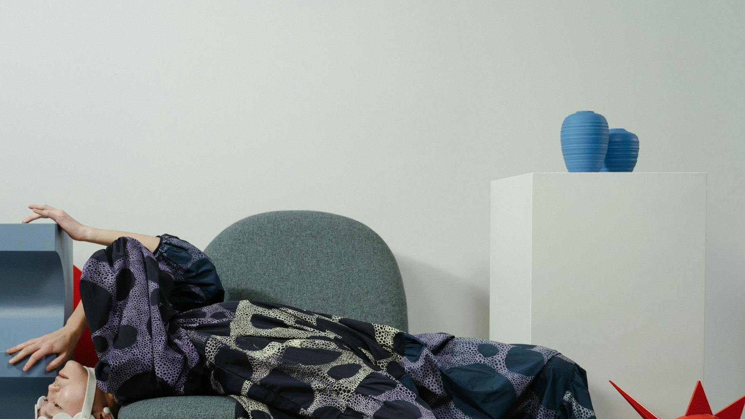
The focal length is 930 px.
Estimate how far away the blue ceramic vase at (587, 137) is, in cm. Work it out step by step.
Endpoints: (584, 110), (584, 172)
Physical size ~ 13.7 cm
Size in pixels = 172 - 110 = 62 px
Depth = focal length * physical size / size in pixels = 930 * 13.7 / 62 = 205.5 cm
